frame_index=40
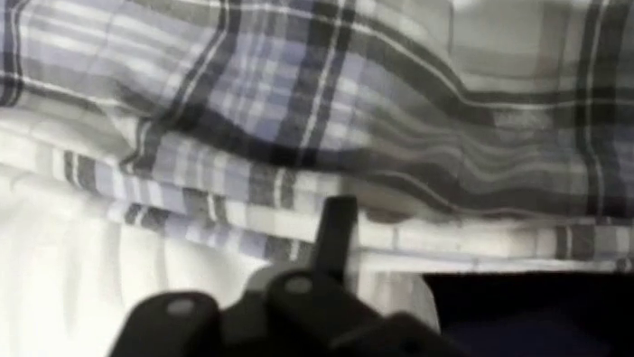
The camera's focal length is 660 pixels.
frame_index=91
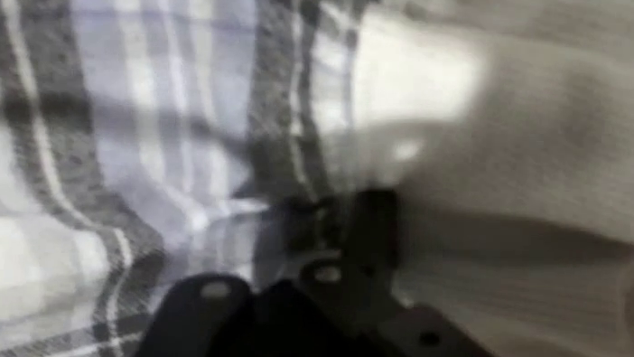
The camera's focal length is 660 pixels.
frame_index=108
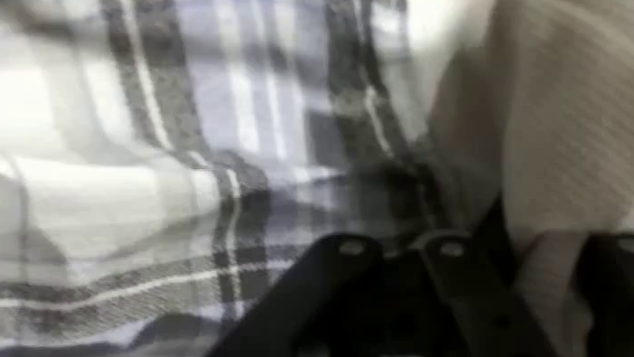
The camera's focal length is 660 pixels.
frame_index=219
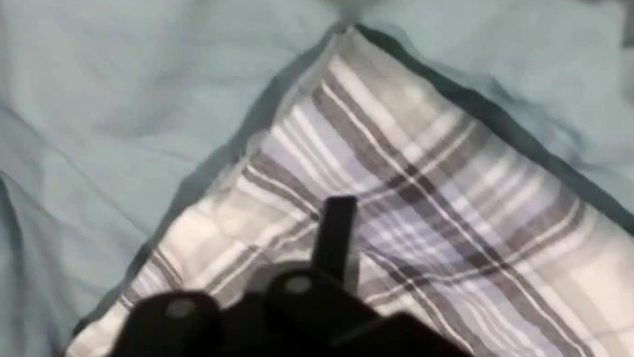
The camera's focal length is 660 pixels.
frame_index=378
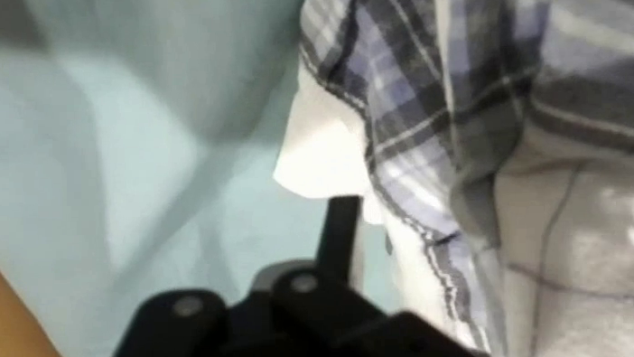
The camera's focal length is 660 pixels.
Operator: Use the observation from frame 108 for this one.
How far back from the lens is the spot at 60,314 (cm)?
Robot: 19.1
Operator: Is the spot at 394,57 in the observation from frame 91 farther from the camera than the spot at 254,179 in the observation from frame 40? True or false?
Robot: false
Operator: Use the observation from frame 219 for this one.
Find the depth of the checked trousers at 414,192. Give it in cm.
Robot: 24.7
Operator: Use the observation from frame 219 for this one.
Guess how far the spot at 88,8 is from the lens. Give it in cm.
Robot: 27.6
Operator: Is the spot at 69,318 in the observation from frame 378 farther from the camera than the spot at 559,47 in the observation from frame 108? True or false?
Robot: true
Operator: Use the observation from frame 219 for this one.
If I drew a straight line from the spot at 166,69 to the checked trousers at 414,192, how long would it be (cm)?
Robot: 11.8
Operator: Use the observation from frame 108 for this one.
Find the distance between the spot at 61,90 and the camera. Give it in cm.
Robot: 15.3
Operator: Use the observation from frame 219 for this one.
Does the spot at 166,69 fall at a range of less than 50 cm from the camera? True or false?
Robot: true
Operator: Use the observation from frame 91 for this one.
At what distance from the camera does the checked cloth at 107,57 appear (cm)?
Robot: 12.5
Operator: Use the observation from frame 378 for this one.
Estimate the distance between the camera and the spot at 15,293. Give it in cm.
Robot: 35.1
